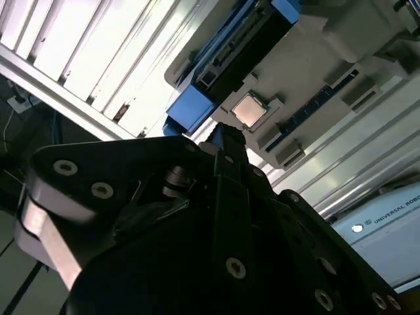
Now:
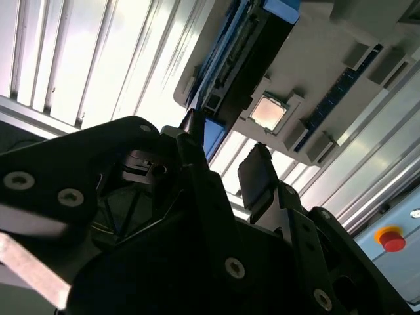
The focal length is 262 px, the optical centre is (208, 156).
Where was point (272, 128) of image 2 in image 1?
[249, 126]
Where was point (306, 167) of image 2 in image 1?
[272, 168]
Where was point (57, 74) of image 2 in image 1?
[51, 25]
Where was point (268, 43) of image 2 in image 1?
[267, 36]
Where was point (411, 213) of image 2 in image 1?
[352, 227]
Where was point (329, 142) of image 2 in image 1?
[297, 149]
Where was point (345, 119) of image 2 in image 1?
[315, 132]
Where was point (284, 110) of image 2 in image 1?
[264, 111]
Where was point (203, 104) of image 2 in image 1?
[198, 78]
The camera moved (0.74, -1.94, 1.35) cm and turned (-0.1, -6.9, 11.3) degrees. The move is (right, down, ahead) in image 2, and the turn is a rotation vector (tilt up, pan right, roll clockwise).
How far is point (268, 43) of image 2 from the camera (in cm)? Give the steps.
In image 1: (267, 36)
Lens distortion: small
With the camera's turn undone = (267, 36) rotated by (0.1, 6.9, -11.3) degrees = (275, 19)
Disparity in y = 19 - 43 = -24 px
Pixels from centre = 19 - 156 = -137 px
Depth = (focal length * move down - pixels from centre * move ahead) / disparity = (262 * (-1.94) - (-137) * 1.35) / (-24) = (-508.28 - (-184.95)) / (-24) = -323.33 / (-24) = 13.5 cm
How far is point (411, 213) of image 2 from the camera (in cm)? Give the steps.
In image 1: (352, 227)
Lens distortion: small
With the camera's turn undone = (352, 227) rotated by (0.1, 6.9, -11.3) degrees = (408, 197)
Disparity in y = 197 - 213 = -16 px
Pixels from centre = 197 - 156 = 41 px
Depth = (focal length * move down - pixels from centre * move ahead) / disparity = (262 * (-1.94) - 41 * 1.35) / (-16) = (-508.28 - 55.35) / (-16) = -563.63 / (-16) = 35.2 cm
